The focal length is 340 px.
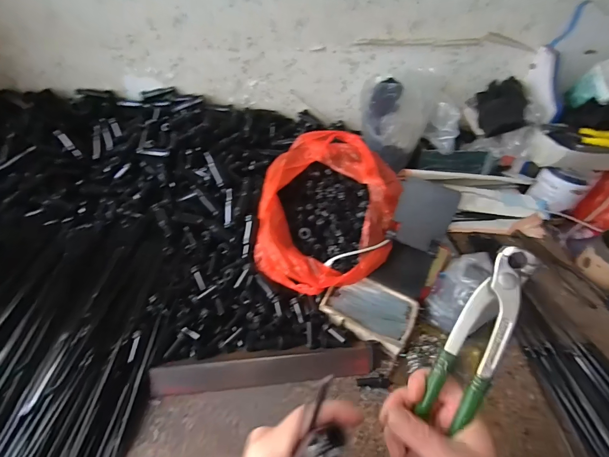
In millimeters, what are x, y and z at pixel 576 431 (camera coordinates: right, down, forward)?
(338, 253, 426)

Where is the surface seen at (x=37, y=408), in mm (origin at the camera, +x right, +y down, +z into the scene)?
(-302, 203, 387)

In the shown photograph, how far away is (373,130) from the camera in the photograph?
67.5cm

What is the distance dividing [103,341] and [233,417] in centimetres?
19.3

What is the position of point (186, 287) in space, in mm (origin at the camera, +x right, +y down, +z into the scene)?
(-174, 87, 506)

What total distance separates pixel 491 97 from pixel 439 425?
26.84 inches

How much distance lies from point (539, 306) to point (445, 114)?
379 mm

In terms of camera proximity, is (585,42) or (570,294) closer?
(570,294)

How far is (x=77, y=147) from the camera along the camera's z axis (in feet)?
2.176

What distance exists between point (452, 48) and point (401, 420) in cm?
72.0

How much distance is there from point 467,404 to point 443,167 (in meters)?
0.585

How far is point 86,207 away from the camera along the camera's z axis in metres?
0.599

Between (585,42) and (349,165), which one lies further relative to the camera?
(585,42)

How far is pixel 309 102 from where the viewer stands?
761mm

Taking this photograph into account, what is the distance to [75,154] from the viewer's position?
660mm

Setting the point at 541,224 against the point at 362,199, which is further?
the point at 541,224

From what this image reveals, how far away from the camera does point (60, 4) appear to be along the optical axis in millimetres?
595

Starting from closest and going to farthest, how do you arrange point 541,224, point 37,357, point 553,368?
1. point 37,357
2. point 553,368
3. point 541,224

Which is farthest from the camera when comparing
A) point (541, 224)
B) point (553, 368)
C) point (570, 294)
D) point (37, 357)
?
point (541, 224)

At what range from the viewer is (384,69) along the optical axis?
2.492 feet

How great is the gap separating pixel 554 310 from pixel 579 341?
61mm

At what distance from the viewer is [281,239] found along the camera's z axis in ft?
1.726

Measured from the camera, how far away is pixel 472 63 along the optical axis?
0.710 m
